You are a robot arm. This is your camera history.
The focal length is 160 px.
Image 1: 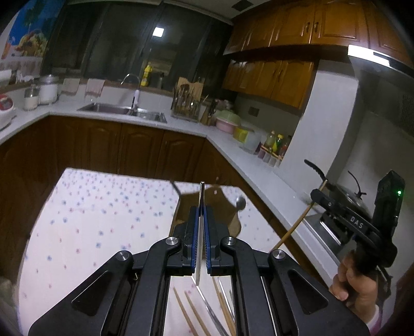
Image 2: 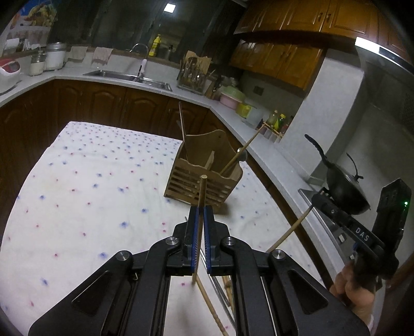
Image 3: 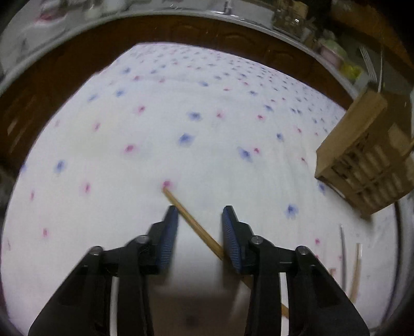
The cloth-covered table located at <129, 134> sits 0.5 ft from the camera.
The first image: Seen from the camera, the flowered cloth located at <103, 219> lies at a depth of 1.2 ft.
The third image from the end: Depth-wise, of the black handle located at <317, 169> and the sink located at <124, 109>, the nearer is the black handle.
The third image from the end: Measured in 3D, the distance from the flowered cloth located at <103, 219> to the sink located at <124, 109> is 4.4 ft.
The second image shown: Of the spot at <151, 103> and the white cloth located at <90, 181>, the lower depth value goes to the white cloth located at <90, 181>.
